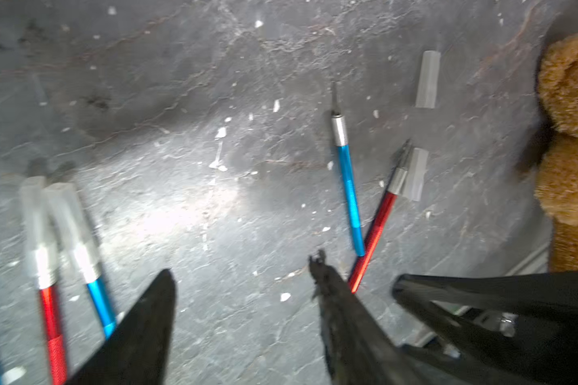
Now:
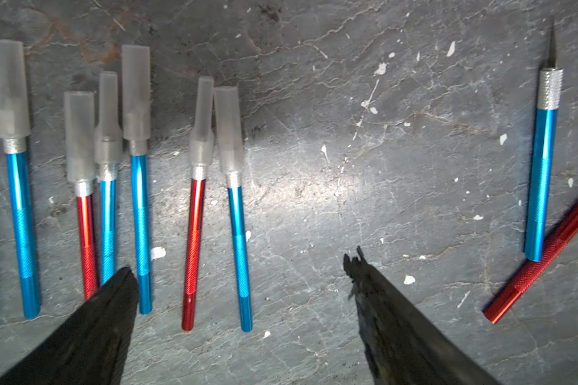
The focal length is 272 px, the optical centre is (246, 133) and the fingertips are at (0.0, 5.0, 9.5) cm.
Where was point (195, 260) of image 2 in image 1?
[61, 368]
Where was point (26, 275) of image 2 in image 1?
out of view
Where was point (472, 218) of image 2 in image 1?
[321, 231]
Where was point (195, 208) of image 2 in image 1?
[49, 316]
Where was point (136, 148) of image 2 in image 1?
out of view
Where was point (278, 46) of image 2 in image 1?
[114, 131]
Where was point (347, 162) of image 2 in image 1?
[208, 218]
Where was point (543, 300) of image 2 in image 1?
[383, 272]
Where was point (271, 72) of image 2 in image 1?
[112, 156]
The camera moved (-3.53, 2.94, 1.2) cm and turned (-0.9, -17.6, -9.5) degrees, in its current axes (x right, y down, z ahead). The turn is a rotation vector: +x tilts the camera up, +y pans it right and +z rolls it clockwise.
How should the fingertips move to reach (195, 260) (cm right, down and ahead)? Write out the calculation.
Same point in image 1: (61, 368)
Lens distortion: small
Corrected for the turn = (61, 368) rotated by (0.9, 17.6, 9.5) degrees = (138, 304)
Shift in x = 138 - 195 = -57 px
Pixels from centre = 138 - 246 = -108 px
Depth = (focal length * move right - pixels from centre * move ahead) / shift = (272 * (-3.53) - (-108) * 1.2) / (-57) = (-960.16 - (-129.6)) / (-57) = -830.56 / (-57) = 14.6 cm
Right of the camera ~ -2.7 cm
Down from the camera ~ 6.4 cm
Offset = (right, down, depth) - fingertips = (-2.7, 6.4, 14.6) - (0.0, 5.0, 9.5) = (-2.7, 1.4, 5.1) cm
Between the fingers? no
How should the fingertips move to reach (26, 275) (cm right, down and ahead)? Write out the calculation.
Same point in image 1: out of view, so can't triangulate
Depth by eye ~ 14.4 cm
Right of the camera ~ -11.7 cm
Down from the camera ~ 7.1 cm
Offset = (right, down, depth) - fingertips = (-11.7, 7.1, 14.4) - (0.0, 5.0, 9.5) = (-11.7, 2.1, 4.9) cm
Between the fingers? no
